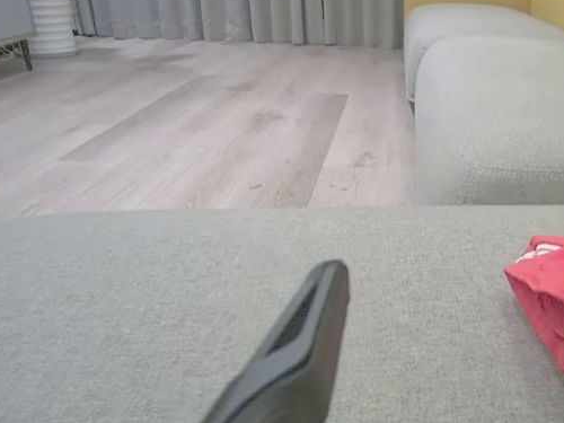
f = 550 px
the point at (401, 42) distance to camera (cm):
346.7
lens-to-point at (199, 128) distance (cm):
199.1
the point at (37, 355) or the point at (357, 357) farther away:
point at (37, 355)
